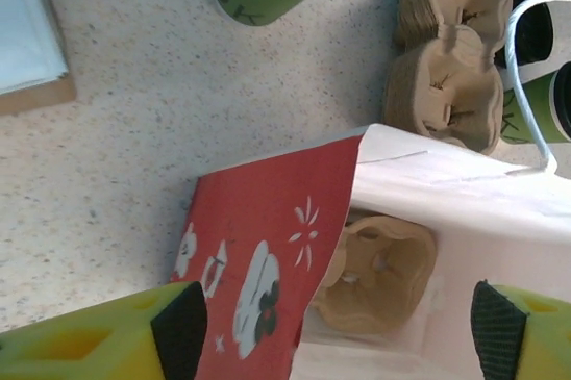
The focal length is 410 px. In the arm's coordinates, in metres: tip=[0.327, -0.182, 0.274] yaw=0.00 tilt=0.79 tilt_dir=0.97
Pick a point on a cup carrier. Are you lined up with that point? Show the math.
Cup carrier: pixel (377, 271)
Going straight down, the gripper lands at: (272, 278)
Gap right in the picture ~ 0.178 m
Gap up in the picture ~ -0.029 m
Picture right, in the arm's axes = (cos(yaw), sin(yaw)) = (cos(0.00), sin(0.00)) = (1.000, 0.000)
Picture up, in the arm's axes = (-sin(yaw), cos(yaw)) = (0.000, 1.000)
Move = gap right * picture right + gap up * picture up = 0.178 * (1.000, 0.000) + (-0.029) * (0.000, 1.000) = (0.178, -0.029) m
Goal = tip + move = (0.327, -0.182) + (0.178, -0.029) = (0.505, -0.211) m
Distance to move = sqrt(0.178**2 + (-0.029)**2) = 0.180 m
Lined up (within 0.02 m)? 0.180 >= 0.02, so no
